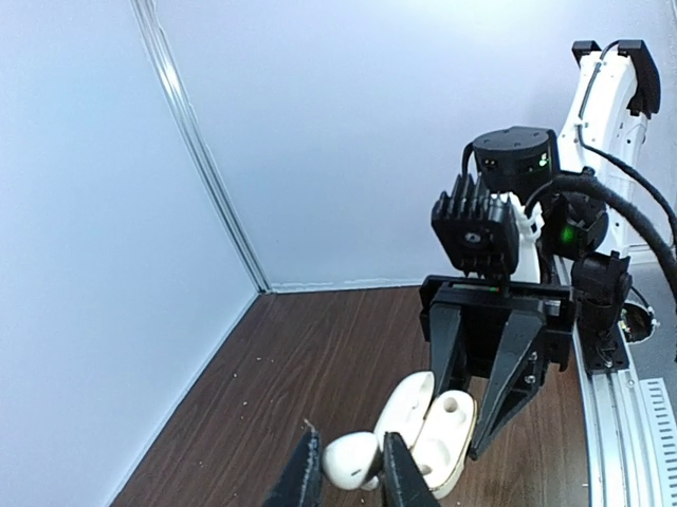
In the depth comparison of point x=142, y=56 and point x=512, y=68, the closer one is point x=512, y=68.
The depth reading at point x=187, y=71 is 26.7 inches.
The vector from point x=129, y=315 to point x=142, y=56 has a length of 22.6 inches.
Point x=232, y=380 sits 25.5 inches from the camera.
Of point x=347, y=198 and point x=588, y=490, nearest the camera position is point x=588, y=490.
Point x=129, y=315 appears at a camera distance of 23.2 inches.
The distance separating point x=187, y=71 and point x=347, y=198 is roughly 18.8 inches.
